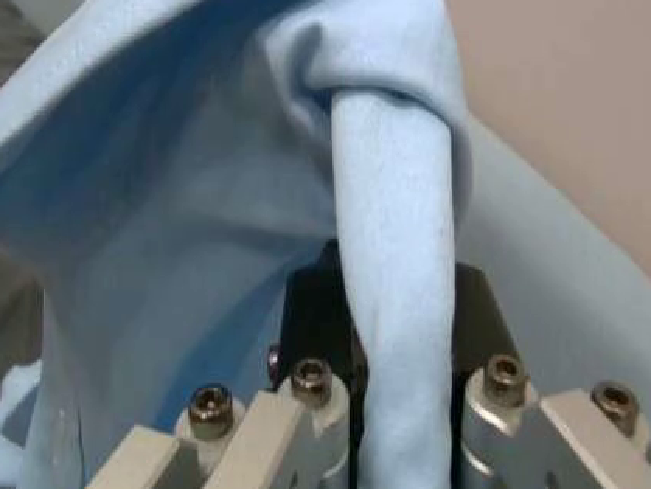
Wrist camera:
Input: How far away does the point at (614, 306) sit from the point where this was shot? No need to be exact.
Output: 578 millimeters
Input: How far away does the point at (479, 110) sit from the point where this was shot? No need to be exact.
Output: 737 millimeters
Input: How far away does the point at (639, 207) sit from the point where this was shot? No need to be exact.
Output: 638 millimeters
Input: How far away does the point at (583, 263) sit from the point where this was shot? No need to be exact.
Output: 602 millimeters
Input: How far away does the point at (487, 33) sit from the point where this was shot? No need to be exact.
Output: 706 millimeters
